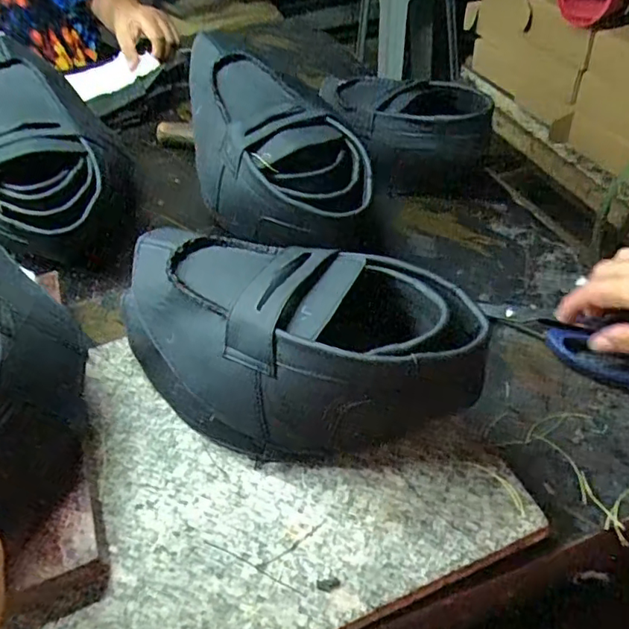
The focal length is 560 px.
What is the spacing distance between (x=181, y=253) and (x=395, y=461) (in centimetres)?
20.4

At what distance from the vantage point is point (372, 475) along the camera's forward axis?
0.35 metres

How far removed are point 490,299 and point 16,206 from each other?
1.420ft

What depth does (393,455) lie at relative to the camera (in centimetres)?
35.7

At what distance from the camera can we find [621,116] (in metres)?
1.01

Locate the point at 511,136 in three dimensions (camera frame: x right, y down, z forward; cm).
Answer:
(47.0, -42.6, 132.9)

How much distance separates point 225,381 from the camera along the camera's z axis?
351 millimetres

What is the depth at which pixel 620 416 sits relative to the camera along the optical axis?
15.01 inches

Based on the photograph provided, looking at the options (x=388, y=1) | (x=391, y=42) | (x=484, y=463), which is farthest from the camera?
(x=391, y=42)

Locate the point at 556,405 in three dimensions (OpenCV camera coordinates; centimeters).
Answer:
(17.1, 6.4, 39.3)

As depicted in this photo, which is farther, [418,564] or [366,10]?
[366,10]

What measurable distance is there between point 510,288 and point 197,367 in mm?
277

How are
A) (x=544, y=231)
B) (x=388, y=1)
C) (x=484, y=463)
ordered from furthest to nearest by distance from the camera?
(x=388, y=1)
(x=544, y=231)
(x=484, y=463)

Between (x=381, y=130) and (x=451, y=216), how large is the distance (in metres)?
0.12

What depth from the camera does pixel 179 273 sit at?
388 mm

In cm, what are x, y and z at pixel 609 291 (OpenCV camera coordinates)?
(20.0, -1.5, 37.8)

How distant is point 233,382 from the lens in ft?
1.14

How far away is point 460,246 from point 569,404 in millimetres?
194

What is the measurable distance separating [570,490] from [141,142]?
67.4 cm

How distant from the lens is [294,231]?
1.653 feet

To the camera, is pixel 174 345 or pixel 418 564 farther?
pixel 174 345

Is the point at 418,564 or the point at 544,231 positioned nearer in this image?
the point at 418,564

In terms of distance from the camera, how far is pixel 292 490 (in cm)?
35.0
